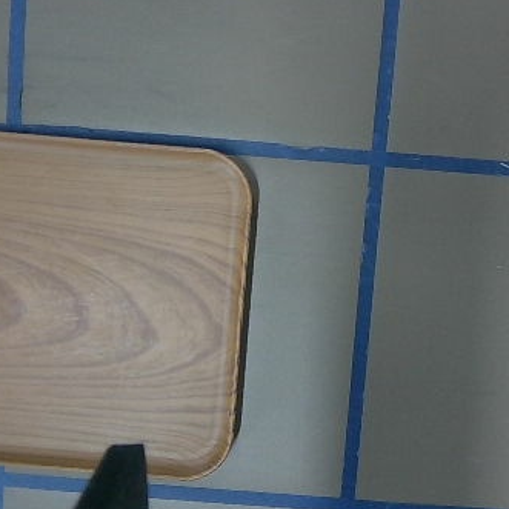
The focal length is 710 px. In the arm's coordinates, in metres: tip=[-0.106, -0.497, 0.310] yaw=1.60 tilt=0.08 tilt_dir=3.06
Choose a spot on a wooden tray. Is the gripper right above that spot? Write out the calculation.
Wooden tray: pixel (28, 297)
Where the gripper would land: (322, 274)
Offset right in the picture ≈ -0.199 m
Offset up in the picture ≈ -0.011 m
Picture right, in the arm's axes = (cos(yaw), sin(yaw)) = (cos(1.60), sin(1.60)) = (-0.029, 1.000)
Picture up, in the arm's axes = (-sin(yaw), cos(yaw)) = (-1.000, -0.029)
Move = offset right × picture right + offset up × picture up = -0.199 × (-0.029, 1.000) + (-0.011) × (-1.000, -0.029) = (0.017, -0.199) m
Target = tip + move = (-0.106, -0.497) + (0.017, -0.199) = (-0.089, -0.696) m
Distance to move = √(0.017² + (-0.199)²) = 0.200 m
Lined up (within 0.02 m)? 0.200 ≥ 0.02, so no
